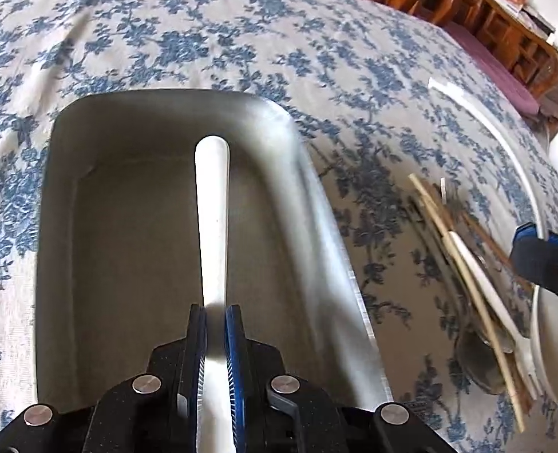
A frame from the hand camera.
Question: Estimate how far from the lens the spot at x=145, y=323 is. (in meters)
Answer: 0.15 m

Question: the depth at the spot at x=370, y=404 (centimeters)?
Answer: 13 cm

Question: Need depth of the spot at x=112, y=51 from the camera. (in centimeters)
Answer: 26 cm

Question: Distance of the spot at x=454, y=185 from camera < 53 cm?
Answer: yep

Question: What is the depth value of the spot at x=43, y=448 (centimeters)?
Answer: 5 cm

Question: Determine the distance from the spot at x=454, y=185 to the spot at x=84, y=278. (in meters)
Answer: 0.30 m

